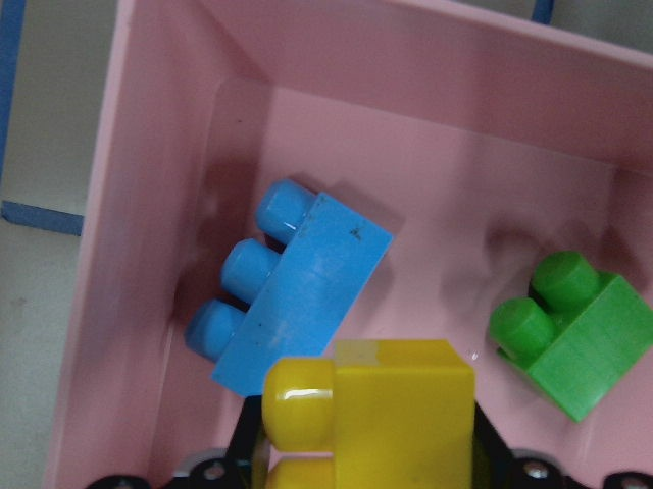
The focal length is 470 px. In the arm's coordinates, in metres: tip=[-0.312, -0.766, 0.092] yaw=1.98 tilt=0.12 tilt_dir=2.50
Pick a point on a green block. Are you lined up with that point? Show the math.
Green block: pixel (576, 341)
Spot straight below the gripper: (365, 415)
Gap right in the picture ≈ 0.107 m
Gap up in the picture ≈ 0.008 m
Picture right, in the arm's axes = (cos(yaw), sin(yaw)) = (cos(1.98), sin(1.98)) = (-0.398, 0.917)
Picture up, in the arm's axes = (-sin(yaw), cos(yaw)) = (-0.917, -0.398)
Move = gap right * picture right + gap up * picture up = 0.107 * (-0.398, 0.917) + 0.008 * (-0.917, -0.398) = (-0.050, 0.095) m
Target = tip + move = (-0.312, -0.766) + (-0.050, 0.095) = (-0.362, -0.671) m
Distance to move = sqrt((-0.050)^2 + 0.095^2) = 0.107 m
Lined up (within 0.02 m)? 0.107 >= 0.02, so no
